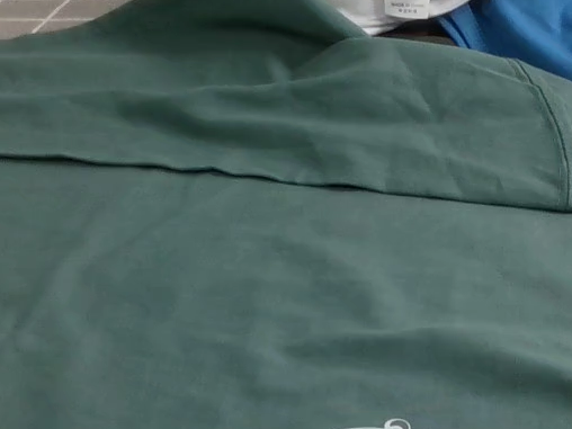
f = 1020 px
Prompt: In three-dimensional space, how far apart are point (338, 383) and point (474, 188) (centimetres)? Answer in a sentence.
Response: Taking depth into account, point (338, 383) and point (474, 188) are 13.9 centimetres apart.

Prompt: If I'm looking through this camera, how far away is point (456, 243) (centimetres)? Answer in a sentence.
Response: In this image, the depth of point (456, 243) is roughly 42.6 centimetres.

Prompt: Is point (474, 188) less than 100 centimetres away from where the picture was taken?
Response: Yes

